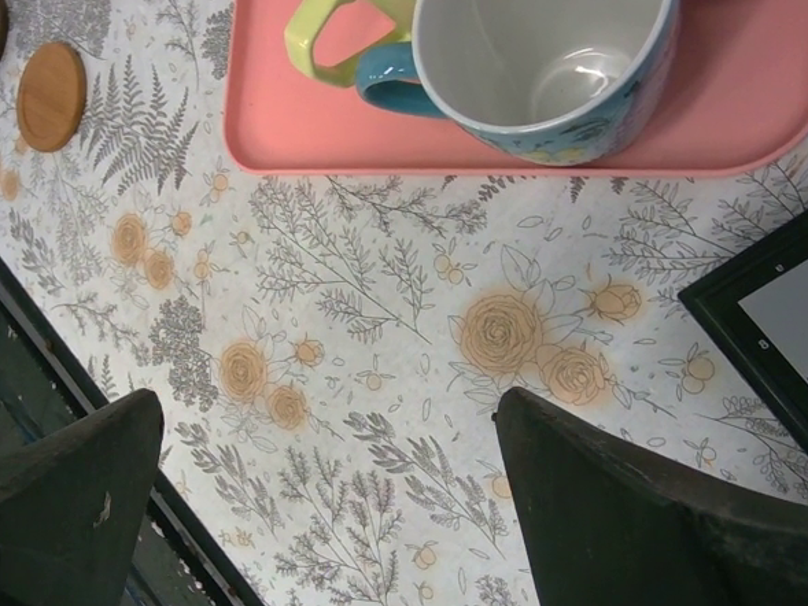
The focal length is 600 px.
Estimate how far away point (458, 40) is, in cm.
22.1
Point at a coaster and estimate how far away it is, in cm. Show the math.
Location: (50, 100)
Opposite edges: (51, 43), (51, 151)
Apparent span = 151 - 43 = 108 px
Real span ≈ 9.0 cm
Distance = focal length · real span / apparent span = 600 · 9.0 / 108 = 50.0 cm
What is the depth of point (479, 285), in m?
0.306
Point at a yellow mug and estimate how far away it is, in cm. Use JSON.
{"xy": [307, 25], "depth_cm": 23.7}
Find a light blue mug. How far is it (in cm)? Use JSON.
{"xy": [538, 66], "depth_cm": 27.2}
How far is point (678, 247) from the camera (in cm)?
25.8
